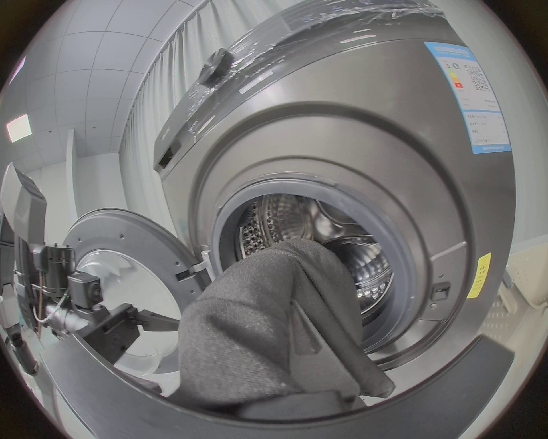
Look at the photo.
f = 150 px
- How far is the spot at (320, 110) from where the picture was taken (millimetres)? No need to be exact.
- 115 millimetres
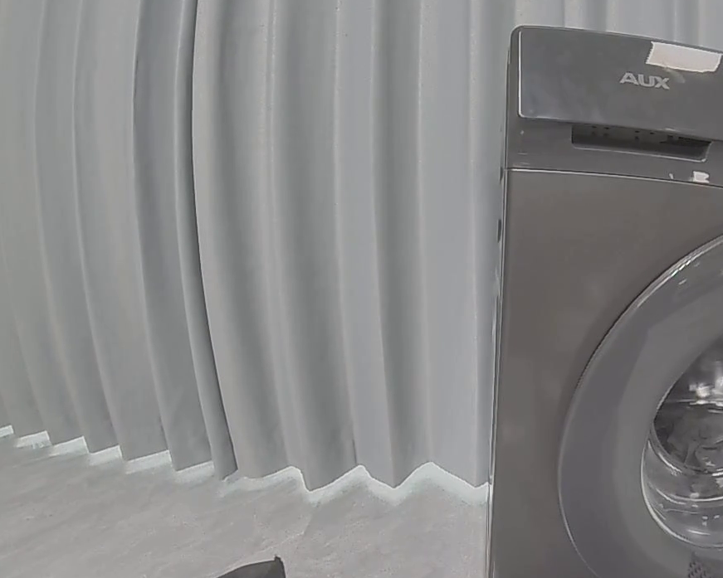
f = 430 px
- How far is the spot at (456, 161) from where the picture was taken (millimetres)? No need to be exact.
- 841 millimetres
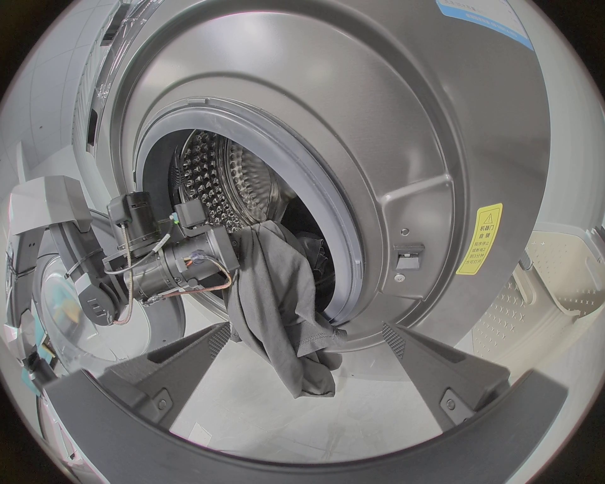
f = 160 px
- How far is the spot at (424, 162) from where the picture was taken (millimetres)? No need to be exact.
- 67 millimetres
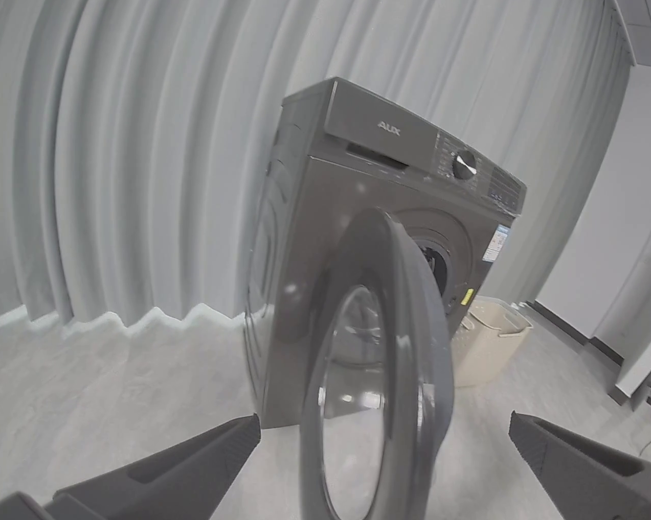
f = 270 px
- How far is the spot at (332, 86) from where the picture was taken (millimetres)? No need to be exact.
- 360 millimetres
